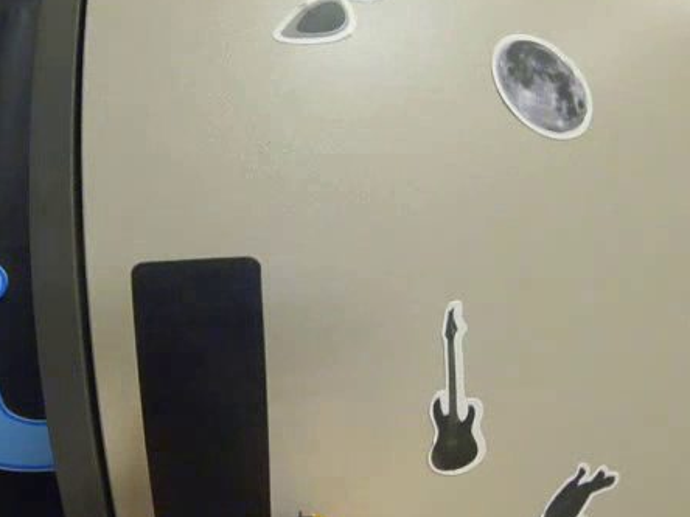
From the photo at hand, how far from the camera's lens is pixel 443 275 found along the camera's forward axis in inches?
5.99

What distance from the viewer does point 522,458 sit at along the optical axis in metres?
0.16

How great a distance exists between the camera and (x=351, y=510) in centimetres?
14.0

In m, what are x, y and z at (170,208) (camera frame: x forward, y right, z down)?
(0.135, -0.048, -0.017)

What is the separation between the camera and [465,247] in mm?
155

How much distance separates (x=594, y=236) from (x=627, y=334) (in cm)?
4.4

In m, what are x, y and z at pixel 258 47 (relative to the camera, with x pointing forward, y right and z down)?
(0.145, -0.023, -0.076)

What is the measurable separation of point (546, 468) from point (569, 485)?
0.02 m

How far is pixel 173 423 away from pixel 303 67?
12.2cm

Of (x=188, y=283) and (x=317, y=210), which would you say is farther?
(x=317, y=210)

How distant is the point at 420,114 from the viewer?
6.13 inches

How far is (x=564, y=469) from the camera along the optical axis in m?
0.16

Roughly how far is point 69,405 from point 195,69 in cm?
12.0

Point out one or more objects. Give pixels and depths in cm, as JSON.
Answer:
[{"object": "moon", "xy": [543, 87], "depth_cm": 17.2}, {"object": "guitar", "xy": [453, 390], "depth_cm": 15.1}, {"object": "cabinet door", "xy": [406, 246], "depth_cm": 15.0}, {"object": "cat", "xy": [564, 514], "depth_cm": 16.2}]

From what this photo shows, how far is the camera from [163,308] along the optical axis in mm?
103

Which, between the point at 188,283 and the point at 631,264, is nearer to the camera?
the point at 188,283

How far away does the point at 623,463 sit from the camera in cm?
17.1
